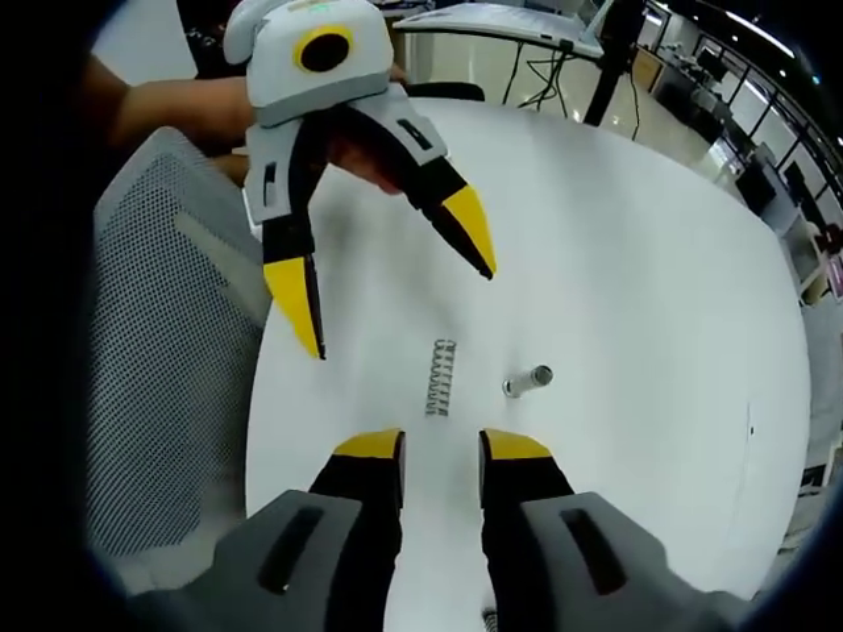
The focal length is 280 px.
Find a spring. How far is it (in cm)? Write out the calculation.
Pixel: (441, 377)
Edges: (436, 415), (445, 340)
Apparent span = √((445 - 436)² + (415 - 340)²) = 76 px
True span ≈ 5.4 cm
Depth = focal length · true span / apparent span = 280 · 5.4 / 76 = 19.9 cm
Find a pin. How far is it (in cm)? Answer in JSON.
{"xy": [527, 383], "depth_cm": 14.7}
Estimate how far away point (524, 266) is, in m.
0.229
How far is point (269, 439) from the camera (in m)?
0.173
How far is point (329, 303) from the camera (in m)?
0.215
